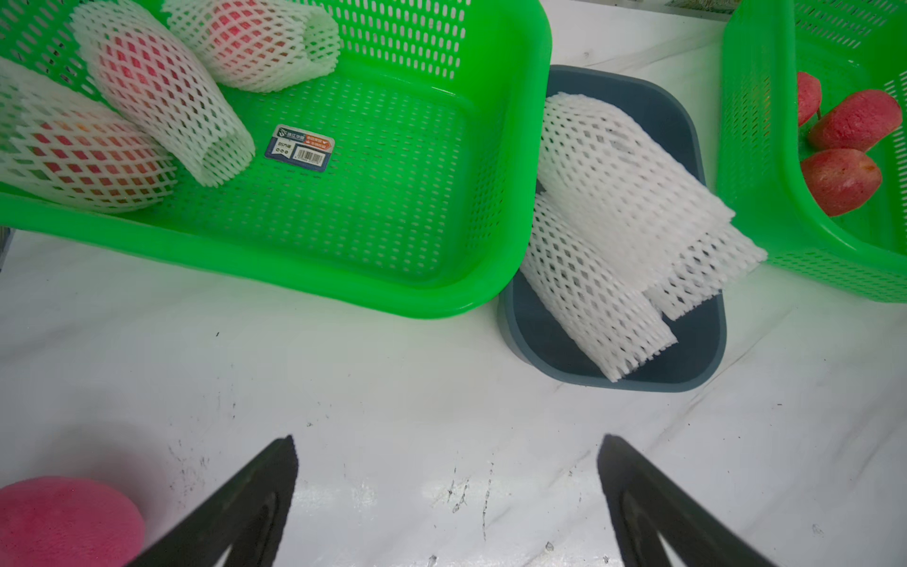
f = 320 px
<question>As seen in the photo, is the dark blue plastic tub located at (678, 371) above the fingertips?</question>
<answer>yes</answer>
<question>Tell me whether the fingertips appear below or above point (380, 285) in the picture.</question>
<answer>below</answer>
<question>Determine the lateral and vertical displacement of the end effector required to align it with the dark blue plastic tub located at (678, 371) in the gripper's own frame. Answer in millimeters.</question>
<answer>161 mm right, then 69 mm down</answer>
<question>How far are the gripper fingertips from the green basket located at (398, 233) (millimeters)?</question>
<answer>209 mm</answer>
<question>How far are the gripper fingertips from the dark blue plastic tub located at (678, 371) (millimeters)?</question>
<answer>206 mm</answer>
